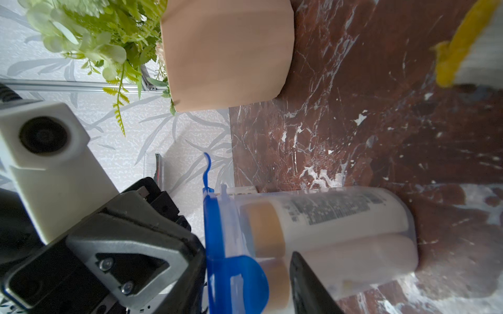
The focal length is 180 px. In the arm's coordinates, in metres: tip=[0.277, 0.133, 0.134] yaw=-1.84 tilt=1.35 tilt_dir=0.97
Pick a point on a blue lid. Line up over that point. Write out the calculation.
Blue lid: pixel (224, 267)
Going straight down, the gripper lands at: (307, 248)
Error right in the image ~ 0.006 m (measured parallel to the ground, though from here the point appears left of the landing spot)
Error up in the image ~ 0.002 m
Image right, in the arm's axes = (cos(yaw), sin(yaw)) = (cos(-1.84), sin(-1.84)) = (-0.266, -0.964)
Image up, in the arm's axes = (-sin(yaw), cos(yaw)) = (0.964, -0.266)
Move = error right * image right + error up * image up = 0.006 * (-0.266, -0.964) + 0.002 * (0.964, -0.266) = (0.000, -0.006) m
New position = tip + move = (0.277, 0.133) + (0.000, -0.006) = (0.277, 0.127) m
Length of the move = sqrt(0.000**2 + (-0.006)**2) = 0.006 m
Lined up before the move (within 0.02 m)? 0.006 < 0.02, so yes
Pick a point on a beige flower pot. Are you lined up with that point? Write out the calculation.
Beige flower pot: pixel (228, 40)
Going straight down, the gripper lands at: (307, 248)
Error right in the image ~ -0.159 m
Error up in the image ~ 0.172 m
Image right, in the arm's axes = (cos(yaw), sin(yaw)) = (cos(-1.84), sin(-1.84)) = (-0.266, -0.964)
Image up, in the arm's axes = (-sin(yaw), cos(yaw)) = (0.964, -0.266)
Move = error right * image right + error up * image up = -0.159 * (-0.266, -0.964) + 0.172 * (0.964, -0.266) = (0.208, 0.108) m
New position = tip + move = (0.277, 0.133) + (0.208, 0.108) = (0.485, 0.241) m
Length of the move = sqrt(0.208**2 + 0.108**2) = 0.234 m
Lined up (within 0.02 m)? 0.234 >= 0.02, so no
